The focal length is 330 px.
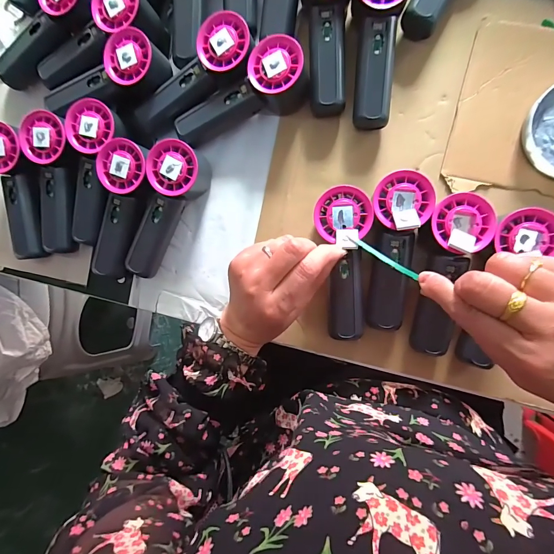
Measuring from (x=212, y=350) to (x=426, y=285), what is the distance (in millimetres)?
207

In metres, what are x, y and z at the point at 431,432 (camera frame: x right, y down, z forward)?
(0.144, 0.145, 0.310)

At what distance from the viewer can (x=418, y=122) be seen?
366mm

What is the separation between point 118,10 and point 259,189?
0.240m

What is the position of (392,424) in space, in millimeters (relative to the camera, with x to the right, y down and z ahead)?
(107, 137, 309)

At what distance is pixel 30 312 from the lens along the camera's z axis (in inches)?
25.22

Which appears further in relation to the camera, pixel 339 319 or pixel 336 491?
pixel 339 319

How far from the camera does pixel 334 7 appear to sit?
33.8 cm

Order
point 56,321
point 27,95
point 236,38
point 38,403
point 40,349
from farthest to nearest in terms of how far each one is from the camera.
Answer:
point 38,403 → point 56,321 → point 40,349 → point 27,95 → point 236,38

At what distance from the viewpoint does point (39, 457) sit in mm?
1426

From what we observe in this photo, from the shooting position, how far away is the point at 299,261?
0.279 meters

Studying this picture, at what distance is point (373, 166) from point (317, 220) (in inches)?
4.15

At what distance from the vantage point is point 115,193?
37.0 cm

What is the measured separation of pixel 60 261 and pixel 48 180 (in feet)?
0.343

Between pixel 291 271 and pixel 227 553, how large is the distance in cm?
18.7

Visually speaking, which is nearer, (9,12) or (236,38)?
(236,38)

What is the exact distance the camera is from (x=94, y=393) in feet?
4.075

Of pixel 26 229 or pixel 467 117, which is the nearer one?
pixel 467 117

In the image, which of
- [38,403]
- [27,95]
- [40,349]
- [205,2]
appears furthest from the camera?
[38,403]

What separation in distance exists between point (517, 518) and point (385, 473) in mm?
67

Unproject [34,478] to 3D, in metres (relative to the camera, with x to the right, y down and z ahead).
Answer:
(-1.022, 0.847, 1.404)

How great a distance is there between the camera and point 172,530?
25.2 cm

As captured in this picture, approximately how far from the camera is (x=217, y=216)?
401 millimetres
